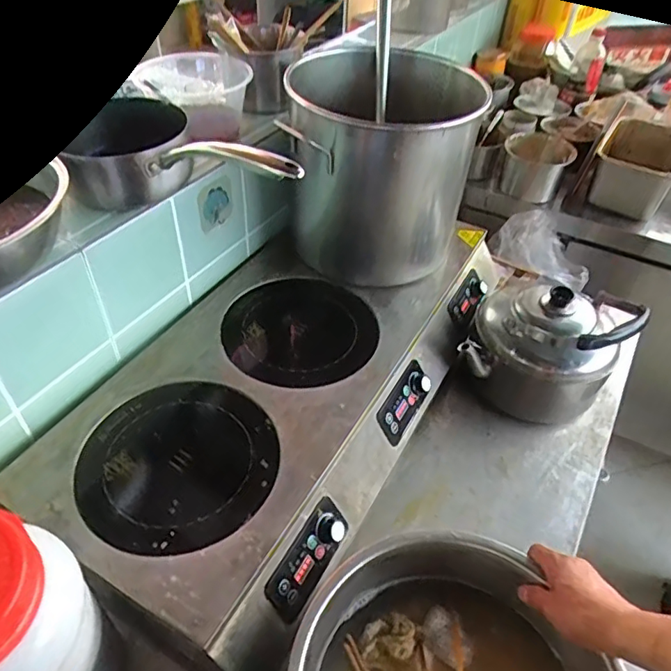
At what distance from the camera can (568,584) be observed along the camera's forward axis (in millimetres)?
555

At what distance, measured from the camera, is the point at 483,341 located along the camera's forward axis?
2.935 ft

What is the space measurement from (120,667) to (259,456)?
0.960ft

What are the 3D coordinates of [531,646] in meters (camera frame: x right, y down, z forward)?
(0.222, 0.352, 0.613)

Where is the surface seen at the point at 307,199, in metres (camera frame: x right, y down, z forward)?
(-0.044, -0.214, 0.849)

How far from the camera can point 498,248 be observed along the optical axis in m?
1.351

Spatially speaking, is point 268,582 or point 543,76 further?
point 543,76

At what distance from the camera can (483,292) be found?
3.337 feet

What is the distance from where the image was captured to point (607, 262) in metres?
1.246

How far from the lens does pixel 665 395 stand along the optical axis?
1401 mm

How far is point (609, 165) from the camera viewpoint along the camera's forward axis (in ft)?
3.983

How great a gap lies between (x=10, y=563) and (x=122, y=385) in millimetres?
319

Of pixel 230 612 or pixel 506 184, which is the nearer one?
pixel 230 612

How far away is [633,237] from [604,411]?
0.472 meters

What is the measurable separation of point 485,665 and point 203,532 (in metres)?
0.345

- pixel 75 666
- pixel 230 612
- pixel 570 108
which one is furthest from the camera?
pixel 570 108

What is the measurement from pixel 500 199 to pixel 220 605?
1061 mm

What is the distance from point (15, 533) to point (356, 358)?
1.509ft

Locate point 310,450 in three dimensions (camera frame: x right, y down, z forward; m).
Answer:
(-0.031, 0.143, 0.674)

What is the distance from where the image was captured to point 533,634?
0.623 meters

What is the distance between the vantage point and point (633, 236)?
1174mm

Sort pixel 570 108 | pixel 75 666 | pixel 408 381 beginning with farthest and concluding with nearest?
pixel 570 108 > pixel 408 381 > pixel 75 666

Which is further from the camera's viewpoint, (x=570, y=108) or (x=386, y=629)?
(x=570, y=108)
